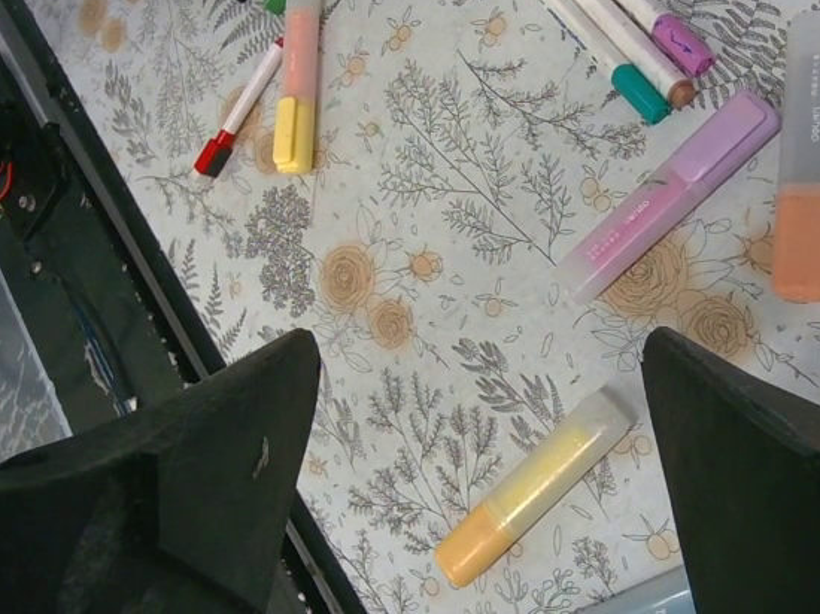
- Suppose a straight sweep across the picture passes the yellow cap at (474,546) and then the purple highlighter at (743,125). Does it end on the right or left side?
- right
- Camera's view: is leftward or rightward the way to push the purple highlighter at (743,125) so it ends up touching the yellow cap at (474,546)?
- leftward
